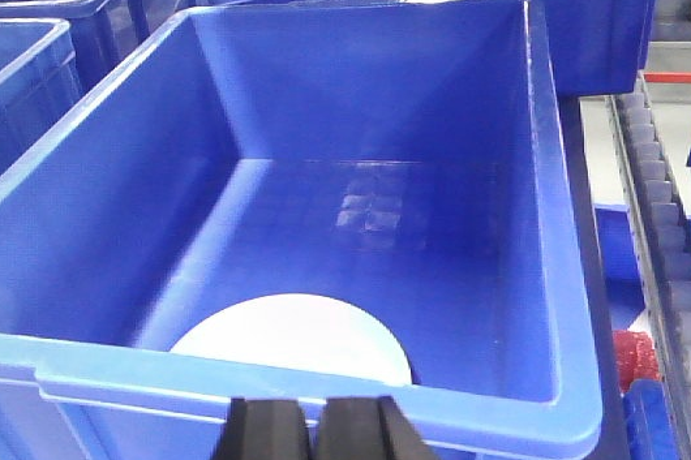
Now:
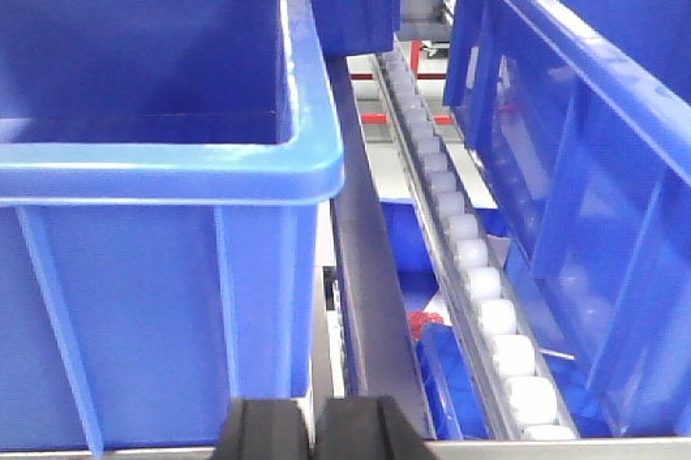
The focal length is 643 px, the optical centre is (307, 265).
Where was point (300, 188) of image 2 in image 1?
[558, 451]
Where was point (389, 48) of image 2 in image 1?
[630, 90]
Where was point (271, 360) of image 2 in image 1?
out of view
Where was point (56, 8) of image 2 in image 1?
[302, 66]
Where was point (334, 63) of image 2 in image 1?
[566, 103]
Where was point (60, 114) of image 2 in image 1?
[296, 155]
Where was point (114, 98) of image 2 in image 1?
[344, 144]
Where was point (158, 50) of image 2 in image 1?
[390, 104]
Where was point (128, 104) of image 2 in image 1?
[357, 150]
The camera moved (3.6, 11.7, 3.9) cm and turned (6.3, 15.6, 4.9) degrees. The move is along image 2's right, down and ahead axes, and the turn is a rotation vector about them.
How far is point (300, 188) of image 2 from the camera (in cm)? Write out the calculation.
Same point in image 1: (558, 451)
Lens distortion: small
Without the rotation = (558, 451) rotated by (-6.3, -15.6, -4.9) degrees = (394, 500)
Parallax in y = 500 − 188 = 312 px
Pixels from centre = 500 − 265 = 235 px
Depth = (focal length × move down − pixels from centre × move ahead) / parallax = (643 × 11.7 − 235 × 3.9) / 312 = (7523.1 − 916.5) / 312 = 6606.6 / 312 = 21.2 cm
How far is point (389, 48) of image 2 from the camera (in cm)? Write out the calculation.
Same point in image 1: (630, 90)
Lens distortion: small
Without the rotation = (630, 90) rotated by (-6.3, -15.6, -4.9) degrees = (417, 159)
Parallax in y = 159 − 48 = 111 px
Pixels from centre = 159 − 265 = -106 px
Depth = (focal length × move down − pixels from centre × move ahead) / parallax = (643 × 11.7 − (-106) × 3.9) / 111 = (7523.1 − (-413.4)) / 111 = 7936.5 / 111 = 71.5 cm
